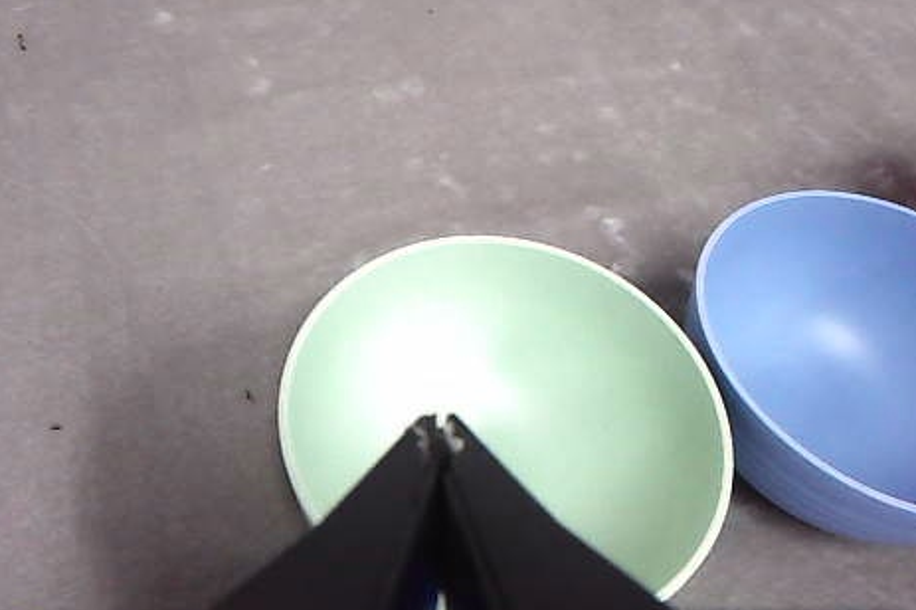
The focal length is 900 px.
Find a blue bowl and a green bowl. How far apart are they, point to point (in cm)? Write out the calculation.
Blue bowl: at (883, 355), depth ≈ 39.7 cm
Green bowl: at (513, 335), depth ≈ 36.4 cm
Offset in the image plane ≈ 16.6 cm
Depth offset = 39.7 - 36.4 = 3.3 cm
Distance = sqrt(offset in the image plane^2 + depth offset^2) = sqrt(16.6^2 + 3.3^2) = 16.9 cm
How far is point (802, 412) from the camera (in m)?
0.390
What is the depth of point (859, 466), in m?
0.372
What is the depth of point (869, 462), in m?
0.372
